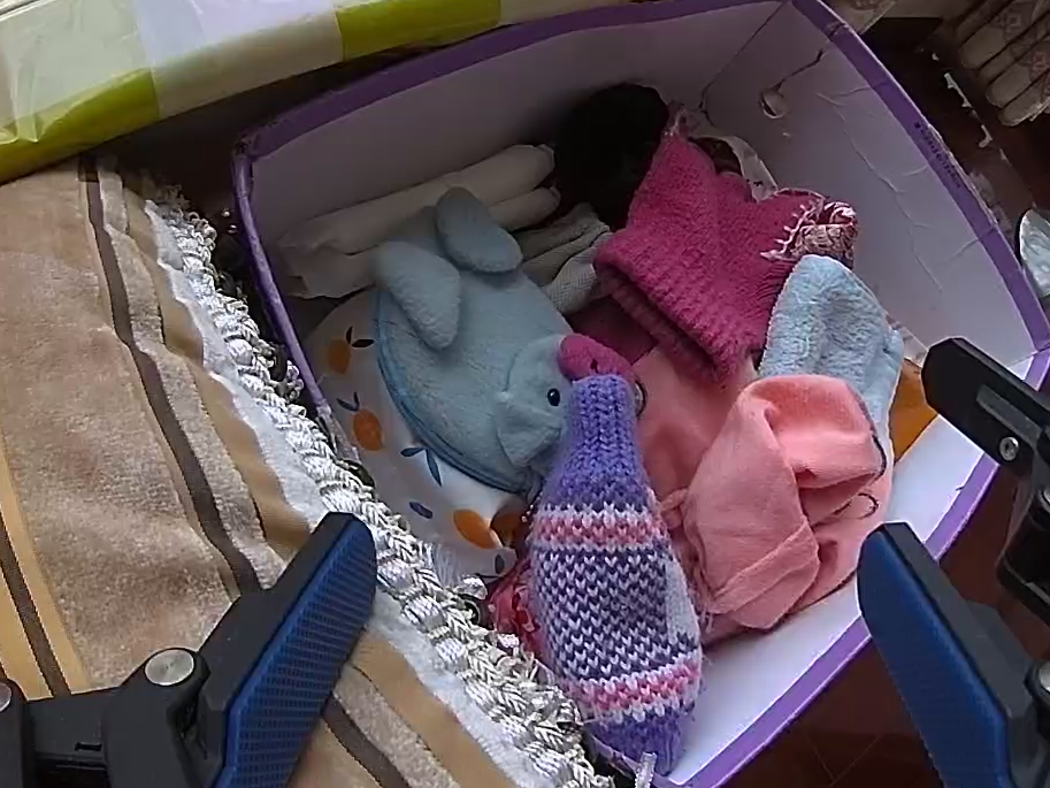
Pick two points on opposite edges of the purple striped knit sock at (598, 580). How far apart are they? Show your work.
Physical size ≈ 4.8 cm
Endpoints: (528, 600), (677, 559)
Apparent size = √((677 - 528)² + (600 - 559)²) = 155 px
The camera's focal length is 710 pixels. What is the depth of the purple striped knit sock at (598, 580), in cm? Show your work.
Distance = focal length · physical size / apparent size = 710 · 4.8 / 155 = 22.0 cm
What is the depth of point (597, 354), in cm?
26.9
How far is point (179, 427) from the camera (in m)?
0.103
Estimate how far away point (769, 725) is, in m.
0.194
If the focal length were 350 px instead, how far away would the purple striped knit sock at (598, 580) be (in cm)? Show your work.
Distance = focal length · physical size / apparent size = 350 · 4.8 / 155 = 10.8 cm
